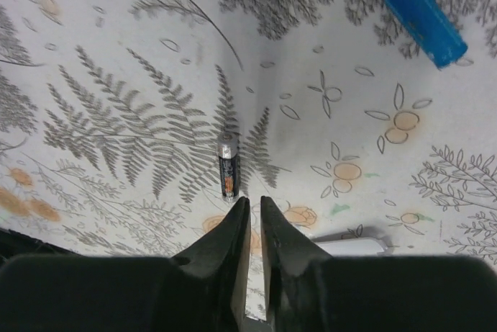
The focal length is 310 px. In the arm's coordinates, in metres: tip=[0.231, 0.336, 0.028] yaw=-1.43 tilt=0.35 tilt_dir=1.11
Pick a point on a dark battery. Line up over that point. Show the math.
Dark battery: pixel (227, 140)
Going straight down, the gripper lands at: (267, 173)
Error right in the image: about -0.021 m
Error up in the image: about 0.018 m
Image right, in the arm's axes = (cos(yaw), sin(yaw)) = (cos(-1.43), sin(-1.43)) = (0.140, -0.990)
Image up, in the arm's axes = (-sin(yaw), cos(yaw)) = (0.990, 0.140)
Move = error right * image right + error up * image up = -0.021 * (0.140, -0.990) + 0.018 * (0.990, 0.140) = (0.015, 0.023) m
New position = tip + move = (0.231, 0.336) + (0.015, 0.023) = (0.246, 0.359) m
Length of the move = sqrt(0.015^2 + 0.023^2) = 0.027 m
Lined up already (within 0.02 m)? 0.027 >= 0.02, so no
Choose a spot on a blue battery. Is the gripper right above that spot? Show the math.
Blue battery: pixel (416, 9)
Going straight down, the gripper lands at: (267, 173)
Error right in the image: about 0.048 m
Error up in the image: about 0.085 m
Image right, in the arm's axes = (cos(yaw), sin(yaw)) = (cos(-1.43), sin(-1.43)) = (0.140, -0.990)
Image up, in the arm's axes = (-sin(yaw), cos(yaw)) = (0.990, 0.140)
Move = error right * image right + error up * image up = 0.048 * (0.140, -0.990) + 0.085 * (0.990, 0.140) = (0.091, -0.036) m
New position = tip + move = (0.231, 0.336) + (0.091, -0.036) = (0.322, 0.300) m
Length of the move = sqrt(0.091^2 + (-0.036)^2) = 0.098 m
Lined up (within 0.02 m)? 0.098 >= 0.02, so no
